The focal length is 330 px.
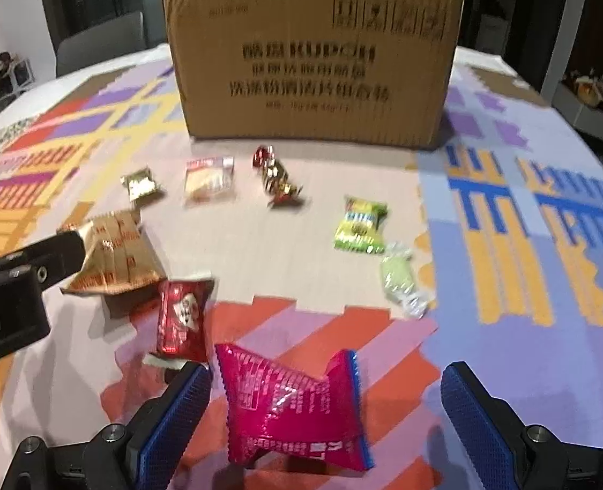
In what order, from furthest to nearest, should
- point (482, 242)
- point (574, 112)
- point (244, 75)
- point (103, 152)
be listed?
point (574, 112) > point (103, 152) > point (244, 75) > point (482, 242)

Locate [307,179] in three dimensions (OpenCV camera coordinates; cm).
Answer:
(0.4, -5.1, 25.6)

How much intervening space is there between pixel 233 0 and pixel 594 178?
0.409 m

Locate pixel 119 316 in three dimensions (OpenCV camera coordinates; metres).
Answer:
(-0.115, 0.042, 0.182)

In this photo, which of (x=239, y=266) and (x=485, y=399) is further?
(x=239, y=266)

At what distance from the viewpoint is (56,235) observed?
0.355ft

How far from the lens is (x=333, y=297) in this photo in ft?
0.607

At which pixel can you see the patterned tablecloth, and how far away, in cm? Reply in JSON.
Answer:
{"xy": [508, 277], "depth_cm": 18.7}

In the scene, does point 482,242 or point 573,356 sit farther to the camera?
point 482,242

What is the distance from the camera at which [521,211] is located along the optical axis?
0.748 ft

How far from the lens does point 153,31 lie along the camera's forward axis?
1.417 meters

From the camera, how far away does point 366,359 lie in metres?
0.159

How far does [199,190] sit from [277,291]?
10.9cm

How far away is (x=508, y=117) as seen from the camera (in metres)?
0.346

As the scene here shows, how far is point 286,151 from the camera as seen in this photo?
0.284 metres

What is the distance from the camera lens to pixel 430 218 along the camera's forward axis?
0.224 m

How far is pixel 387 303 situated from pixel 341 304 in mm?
27

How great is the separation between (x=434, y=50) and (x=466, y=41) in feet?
11.662
